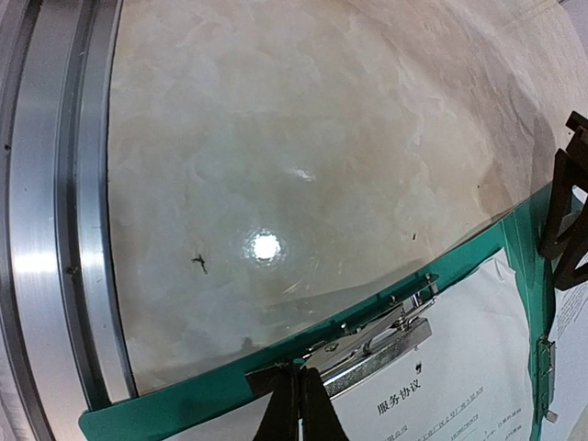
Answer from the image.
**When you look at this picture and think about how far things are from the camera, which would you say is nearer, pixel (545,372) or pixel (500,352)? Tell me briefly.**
Measured from the camera, the closer of pixel (545,372) and pixel (500,352) is pixel (500,352).

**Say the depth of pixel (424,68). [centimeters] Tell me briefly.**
The camera is separated from pixel (424,68) by 15.7 centimetres.

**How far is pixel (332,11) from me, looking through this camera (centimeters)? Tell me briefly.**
The distance from the camera to pixel (332,11) is 13.7 centimetres.

